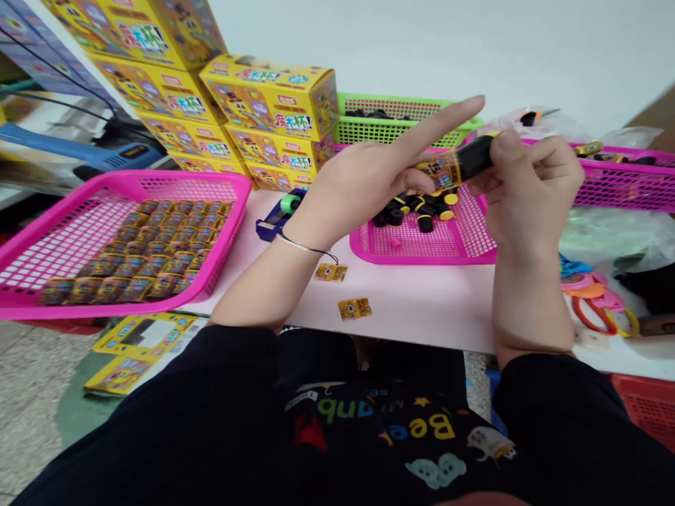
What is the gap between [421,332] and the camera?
0.331 meters

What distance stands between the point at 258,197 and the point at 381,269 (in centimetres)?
38.2

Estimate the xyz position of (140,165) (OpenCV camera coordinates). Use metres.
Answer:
(-0.422, -0.253, 0.574)

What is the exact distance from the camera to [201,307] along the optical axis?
392 mm

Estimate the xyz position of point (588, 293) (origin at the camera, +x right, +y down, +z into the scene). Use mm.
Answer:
(461, 98, 335)

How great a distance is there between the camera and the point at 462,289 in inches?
14.55

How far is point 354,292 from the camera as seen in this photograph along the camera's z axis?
1.262 ft

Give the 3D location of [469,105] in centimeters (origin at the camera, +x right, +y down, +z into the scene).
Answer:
(6.9, -10.1, 10.5)

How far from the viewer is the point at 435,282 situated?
38.6cm

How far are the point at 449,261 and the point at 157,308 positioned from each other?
1.271 ft

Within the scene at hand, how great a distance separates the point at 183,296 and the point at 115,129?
0.763 meters

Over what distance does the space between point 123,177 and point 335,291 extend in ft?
1.595

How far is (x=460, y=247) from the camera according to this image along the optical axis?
16.61 inches

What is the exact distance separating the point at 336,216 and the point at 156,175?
0.490 m

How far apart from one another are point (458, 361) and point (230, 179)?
690 millimetres

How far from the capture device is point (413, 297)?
1.204 feet

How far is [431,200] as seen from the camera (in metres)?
0.487

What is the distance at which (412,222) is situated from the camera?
0.477m
